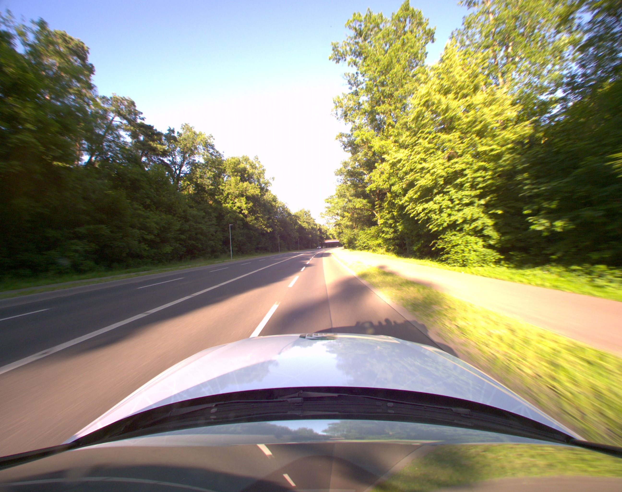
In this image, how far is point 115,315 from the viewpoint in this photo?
217 inches

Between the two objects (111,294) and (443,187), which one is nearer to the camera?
(111,294)

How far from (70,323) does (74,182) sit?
13.2 meters

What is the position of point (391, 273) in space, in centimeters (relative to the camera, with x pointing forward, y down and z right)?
(1189, 143, 389)

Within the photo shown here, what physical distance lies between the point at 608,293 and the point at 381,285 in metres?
5.74

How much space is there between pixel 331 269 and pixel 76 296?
471 inches

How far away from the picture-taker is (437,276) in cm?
1064

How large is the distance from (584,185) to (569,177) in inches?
18.8

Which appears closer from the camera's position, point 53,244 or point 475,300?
point 475,300

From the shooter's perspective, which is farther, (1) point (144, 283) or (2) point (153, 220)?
(2) point (153, 220)

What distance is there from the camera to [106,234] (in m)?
16.7

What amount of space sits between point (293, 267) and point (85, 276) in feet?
44.9

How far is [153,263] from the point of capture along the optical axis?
22893 millimetres

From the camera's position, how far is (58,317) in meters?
5.35

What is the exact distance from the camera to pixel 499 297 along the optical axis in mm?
6270

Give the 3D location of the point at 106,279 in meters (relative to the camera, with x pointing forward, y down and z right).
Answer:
(12.87, 1.87, -11.53)

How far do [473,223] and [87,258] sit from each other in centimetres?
2454

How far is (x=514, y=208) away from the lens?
11.0 meters

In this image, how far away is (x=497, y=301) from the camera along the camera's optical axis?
5912mm

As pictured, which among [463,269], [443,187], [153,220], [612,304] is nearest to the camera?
[612,304]

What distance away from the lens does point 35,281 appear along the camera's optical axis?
1299cm

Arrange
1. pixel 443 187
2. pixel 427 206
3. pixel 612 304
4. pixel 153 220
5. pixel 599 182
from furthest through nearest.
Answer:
1. pixel 153 220
2. pixel 443 187
3. pixel 427 206
4. pixel 599 182
5. pixel 612 304

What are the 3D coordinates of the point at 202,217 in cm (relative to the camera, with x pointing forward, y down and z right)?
(3711, -424, -1801)
